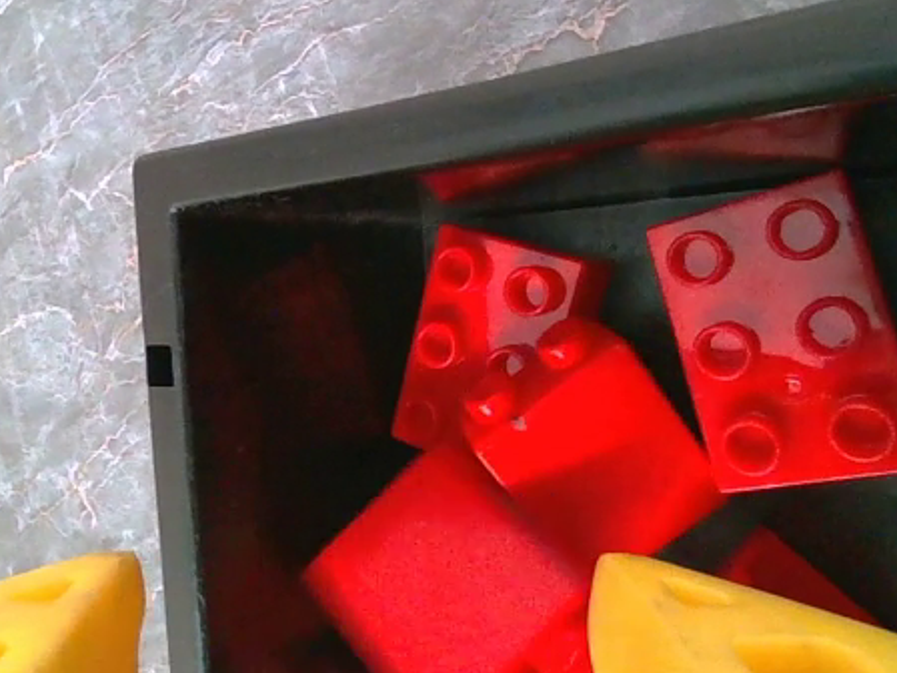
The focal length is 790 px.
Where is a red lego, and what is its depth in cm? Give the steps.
Position in the image: (773, 299)
Endpoints: (747, 198), (828, 479)
Apparent size = sqrt((828 - 747)^2 + (479 - 198)^2) = 292 px
Actual size ≈ 4.7 cm
Distance = focal length * actual size / apparent size = 790 * 4.7 / 292 = 12.7 cm
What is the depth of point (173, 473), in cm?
13.0
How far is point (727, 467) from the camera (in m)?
0.13
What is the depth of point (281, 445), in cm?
14.6
